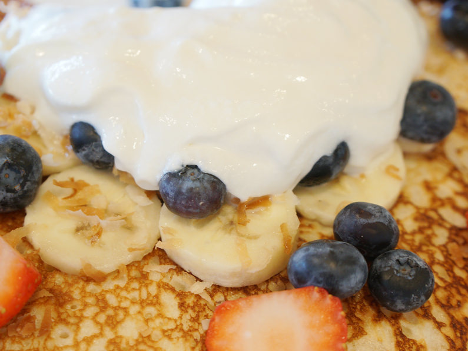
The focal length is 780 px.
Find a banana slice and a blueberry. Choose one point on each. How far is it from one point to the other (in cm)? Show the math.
Banana slice: at (234, 241), depth ≈ 15.8 cm
Blueberry: at (2, 174), depth ≈ 15.4 cm
Offset across the image ≈ 4.8 cm
Depth offset = 15.8 − 15.4 = 0.4 cm
Total distance = √(offset across the image² + depth offset²) = √(4.8² + 0.4²) = 4.8 cm
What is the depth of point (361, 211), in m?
0.16
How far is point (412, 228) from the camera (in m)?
0.18
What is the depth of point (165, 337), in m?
0.15
